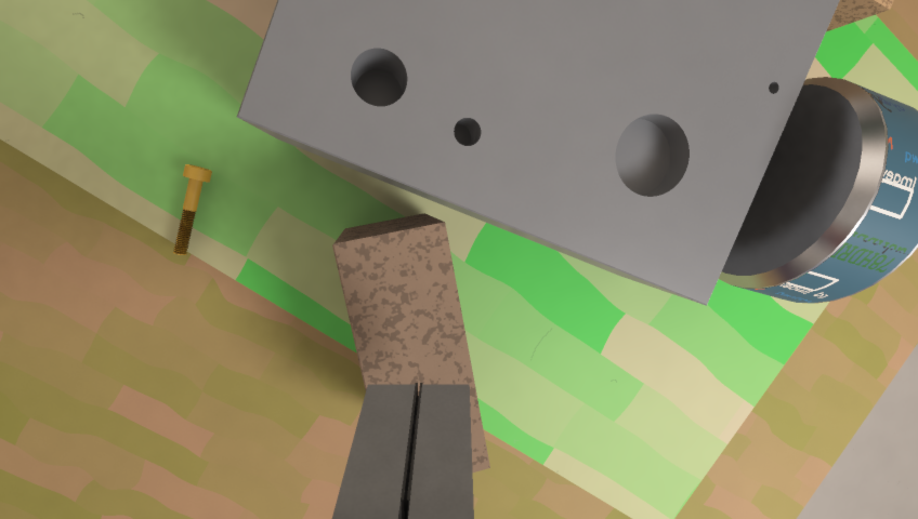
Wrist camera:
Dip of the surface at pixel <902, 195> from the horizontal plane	1°
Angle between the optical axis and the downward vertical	13°
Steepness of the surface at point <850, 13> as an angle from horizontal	90°
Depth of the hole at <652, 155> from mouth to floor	0.01 metres
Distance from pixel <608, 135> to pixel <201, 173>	0.15 metres
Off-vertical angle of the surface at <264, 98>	90°
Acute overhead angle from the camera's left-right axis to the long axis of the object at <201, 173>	74°
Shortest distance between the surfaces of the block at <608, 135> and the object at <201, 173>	0.03 metres
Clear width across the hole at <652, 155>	0.03 metres
